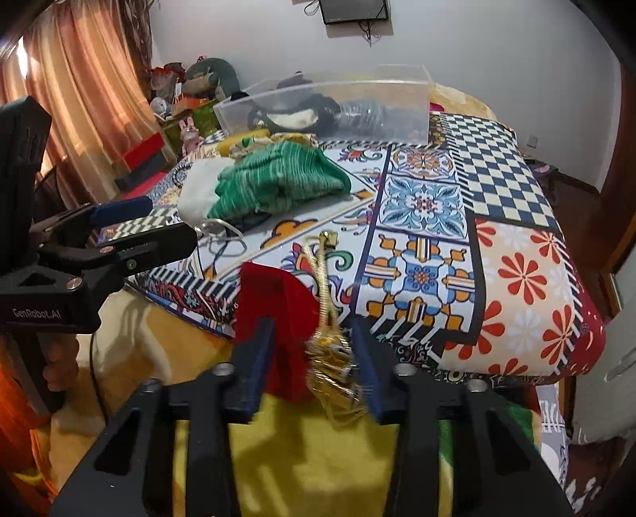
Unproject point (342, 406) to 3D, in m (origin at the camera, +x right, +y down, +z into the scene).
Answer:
(0.015, 0.070, 0.105)

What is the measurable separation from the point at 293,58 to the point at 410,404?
6.135 feet

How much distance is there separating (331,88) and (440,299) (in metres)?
0.214

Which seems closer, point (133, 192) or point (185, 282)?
point (185, 282)

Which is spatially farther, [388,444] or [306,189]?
[306,189]

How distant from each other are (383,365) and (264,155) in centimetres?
16.2

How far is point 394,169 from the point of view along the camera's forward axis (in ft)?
0.635

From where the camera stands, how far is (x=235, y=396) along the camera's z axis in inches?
2.58

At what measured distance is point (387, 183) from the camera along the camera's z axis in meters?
0.181

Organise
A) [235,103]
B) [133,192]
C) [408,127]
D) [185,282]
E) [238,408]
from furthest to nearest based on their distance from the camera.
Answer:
1. [133,192]
2. [235,103]
3. [408,127]
4. [185,282]
5. [238,408]

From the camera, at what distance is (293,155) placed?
17.0 cm

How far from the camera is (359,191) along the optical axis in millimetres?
182

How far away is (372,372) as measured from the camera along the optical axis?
7.6 centimetres

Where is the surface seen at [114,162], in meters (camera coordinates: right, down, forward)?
(-0.963, -0.497, 0.841)

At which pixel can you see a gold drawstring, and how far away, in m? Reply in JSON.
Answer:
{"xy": [324, 278], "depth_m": 0.130}

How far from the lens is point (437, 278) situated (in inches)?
4.72

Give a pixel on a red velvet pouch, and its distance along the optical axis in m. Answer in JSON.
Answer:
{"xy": [274, 306], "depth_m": 0.119}

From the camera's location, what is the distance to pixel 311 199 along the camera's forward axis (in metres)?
0.187
